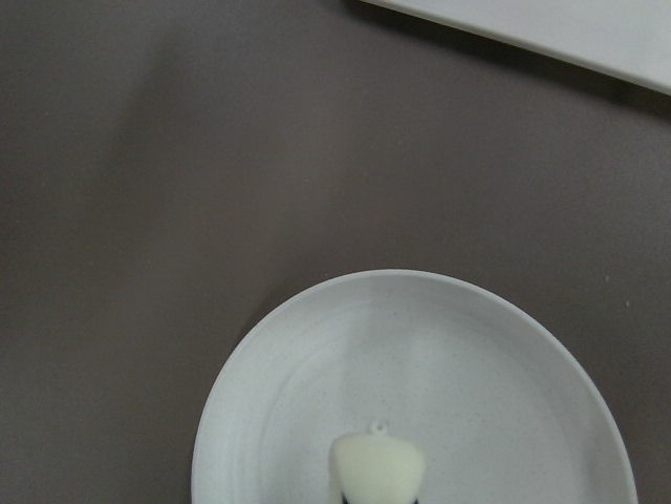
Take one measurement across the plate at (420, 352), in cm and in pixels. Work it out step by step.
Actual span ~ 17.7 cm
Edges: (213, 386), (594, 386)
Span in pixels = 594 - 213 = 381 px
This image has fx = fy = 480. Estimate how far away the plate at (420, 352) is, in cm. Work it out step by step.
Distance = focal length * actual span / span in pixels = 480 * 17.7 / 381 = 22.3 cm
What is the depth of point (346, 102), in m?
0.289
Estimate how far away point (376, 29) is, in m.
0.293
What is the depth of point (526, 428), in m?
0.224
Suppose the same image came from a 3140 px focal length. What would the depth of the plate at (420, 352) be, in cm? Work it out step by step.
Distance = focal length * actual span / span in pixels = 3140 * 17.7 / 381 = 145.9 cm
